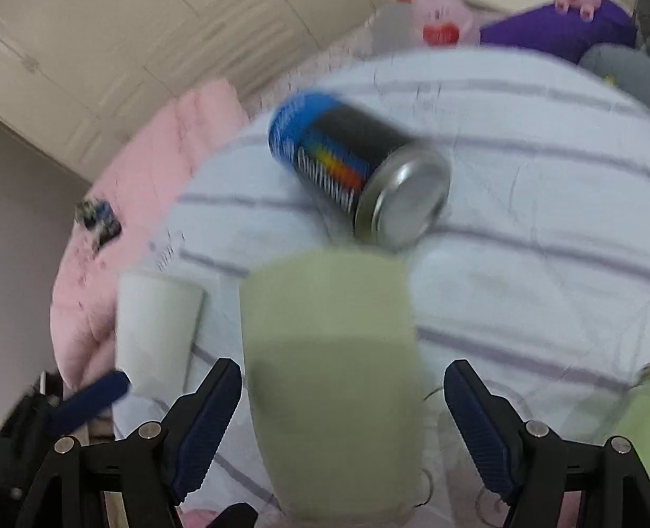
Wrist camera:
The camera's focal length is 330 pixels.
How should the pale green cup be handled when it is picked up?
It should be gripped gently by its sides so that it is not crushed.
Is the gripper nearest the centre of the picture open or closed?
The gripper is open.
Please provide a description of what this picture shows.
A pale green cup, a white cup and a dark can with a blue end lie on a white cloth with greyish stripes, with a pink padded item to the left and black gripper parts in the foreground.
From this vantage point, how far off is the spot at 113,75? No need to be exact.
1264 mm.
